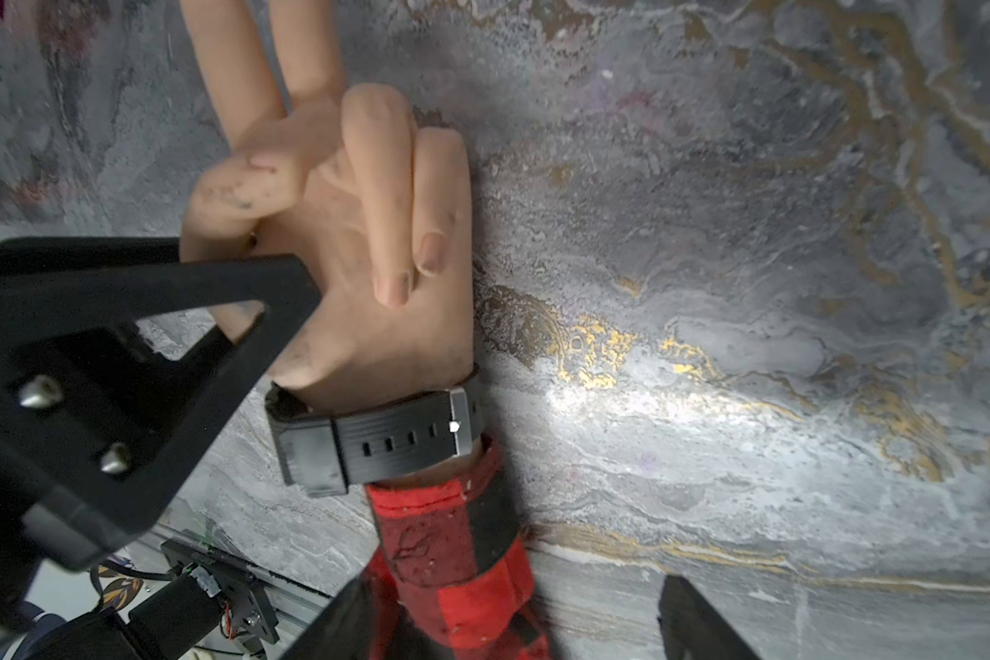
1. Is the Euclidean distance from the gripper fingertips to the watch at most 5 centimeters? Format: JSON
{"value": false}
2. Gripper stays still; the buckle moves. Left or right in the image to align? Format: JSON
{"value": "right"}
